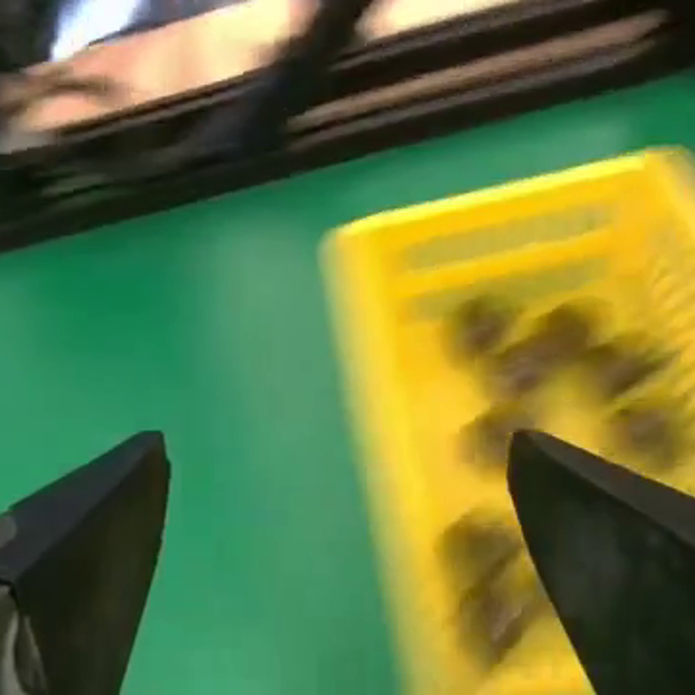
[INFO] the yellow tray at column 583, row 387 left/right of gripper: right
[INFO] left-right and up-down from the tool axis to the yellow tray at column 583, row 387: 9.6 cm right; 3.0 cm down
